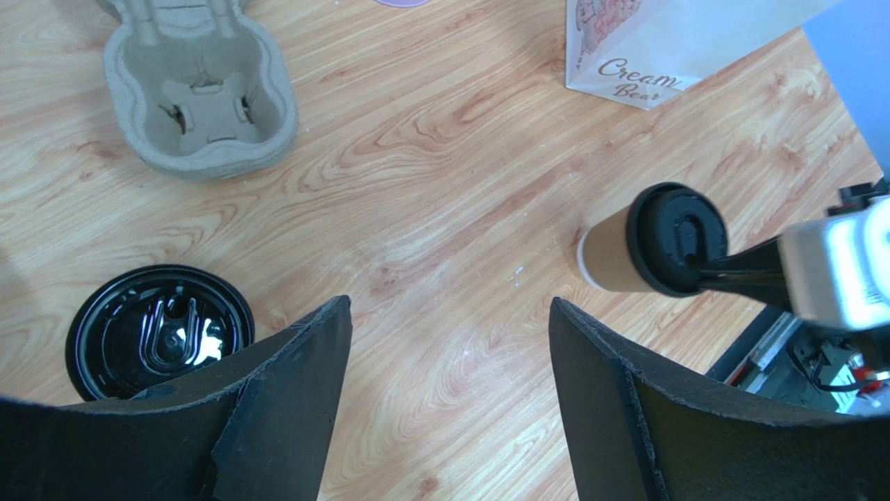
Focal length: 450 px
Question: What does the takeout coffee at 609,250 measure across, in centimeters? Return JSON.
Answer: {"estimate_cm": 10.7}

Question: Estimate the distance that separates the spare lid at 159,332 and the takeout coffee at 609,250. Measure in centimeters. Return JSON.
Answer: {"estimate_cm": 31.4}

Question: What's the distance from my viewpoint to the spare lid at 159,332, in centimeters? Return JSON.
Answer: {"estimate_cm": 24.9}

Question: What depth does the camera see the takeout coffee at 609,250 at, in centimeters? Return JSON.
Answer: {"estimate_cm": 36.3}

